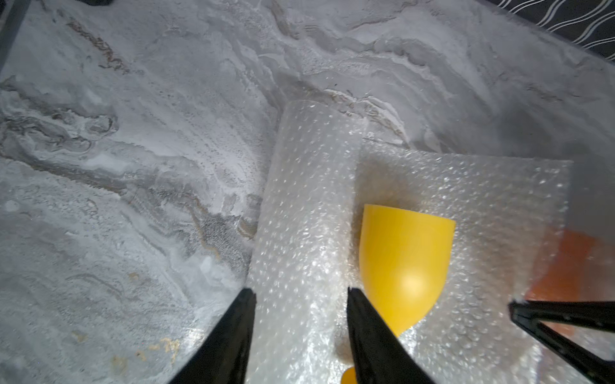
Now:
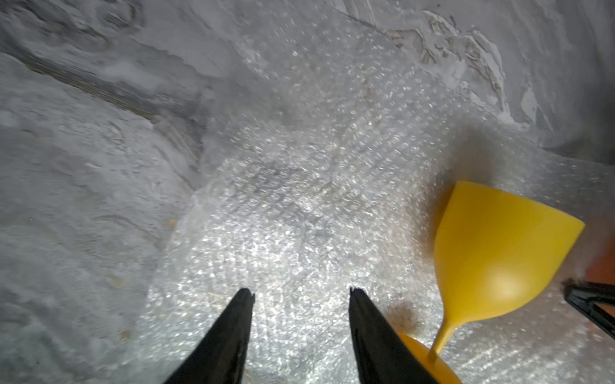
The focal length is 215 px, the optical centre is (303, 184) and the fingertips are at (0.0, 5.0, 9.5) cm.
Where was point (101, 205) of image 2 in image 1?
[74, 266]
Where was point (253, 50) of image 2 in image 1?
[197, 134]
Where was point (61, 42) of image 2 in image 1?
[58, 148]
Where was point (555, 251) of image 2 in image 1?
[438, 250]
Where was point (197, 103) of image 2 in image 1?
[155, 176]
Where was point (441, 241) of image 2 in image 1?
[362, 261]
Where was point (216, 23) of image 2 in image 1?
[169, 120]
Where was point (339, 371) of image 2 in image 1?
out of view
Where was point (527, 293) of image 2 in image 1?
[431, 292]
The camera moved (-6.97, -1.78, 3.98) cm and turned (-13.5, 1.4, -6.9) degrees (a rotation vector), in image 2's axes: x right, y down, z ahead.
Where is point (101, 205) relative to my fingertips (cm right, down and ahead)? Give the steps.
In image 1: (74, 266)
Lens distortion: small
Corrected for the turn = (74, 266) rotated by (13.5, -1.4, 6.9) degrees = (68, 186)
Parallax in x = 68 - 101 = -33 px
Pixels from centre = 68 - 303 = -235 px
Depth = (focal length · move right - pixels from centre · move ahead) / parallax = (215 · (-6.97) - (-235) · 3.98) / (-33) = (-1498.55 - (-935.3)) / (-33) = -563.25 / (-33) = 17.1 cm
Right of the camera = (x - centre x) · depth / focal length = (101 - 303) · 17.1 / 215 = -16.1 cm
Down from the camera = (y - centre y) · depth / focal length = (205 - 184) · 17.1 / 215 = 1.7 cm
Offset = (right, down, depth) - fingertips = (-16.1, 1.7, 17.1) - (0.0, 5.0, 9.5) = (-16.1, -3.3, 7.6) cm
Between the fingers? no
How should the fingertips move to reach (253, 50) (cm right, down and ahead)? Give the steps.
In image 1: (197, 134)
Lens distortion: small
Corrected for the turn = (197, 134) rotated by (13.5, -1.4, 6.9) degrees = (190, 61)
Parallax in x = 190 - 253 = -63 px
Pixels from centre = 190 - 303 = -113 px
Depth = (focal length · move right - pixels from centre · move ahead) / parallax = (215 · (-6.97) - (-113) · 3.98) / (-63) = (-1498.55 - (-449.74)) / (-63) = -1048.81 / (-63) = 16.6 cm
Right of the camera ≈ -3.9 cm
Down from the camera ≈ -9.6 cm
Offset = (right, down, depth) - fingertips = (-3.9, -9.6, 16.6) - (0.0, 5.0, 9.5) = (-3.9, -14.6, 7.1) cm
Between the fingers? no
